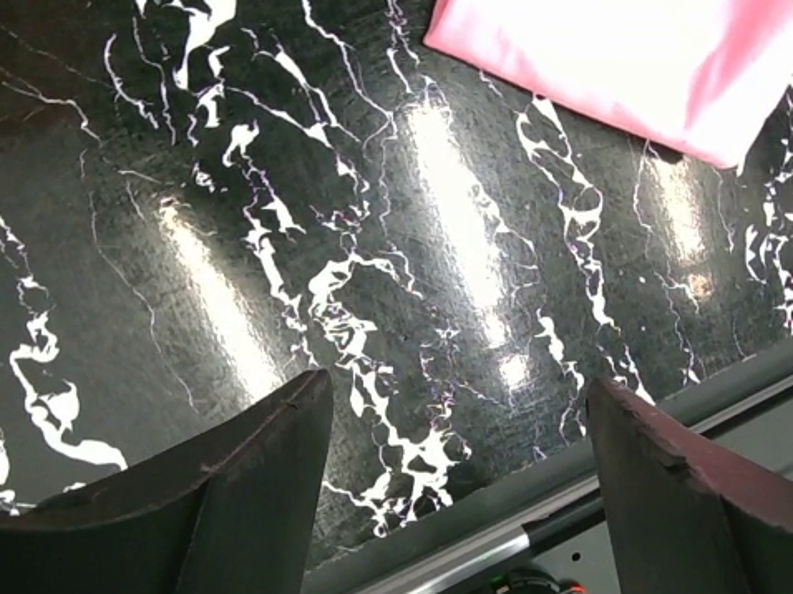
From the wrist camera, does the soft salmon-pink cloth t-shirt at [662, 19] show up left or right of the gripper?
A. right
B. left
A
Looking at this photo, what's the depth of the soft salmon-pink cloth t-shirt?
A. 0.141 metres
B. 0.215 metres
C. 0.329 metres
C
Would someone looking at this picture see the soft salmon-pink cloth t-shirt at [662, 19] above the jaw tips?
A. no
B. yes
B
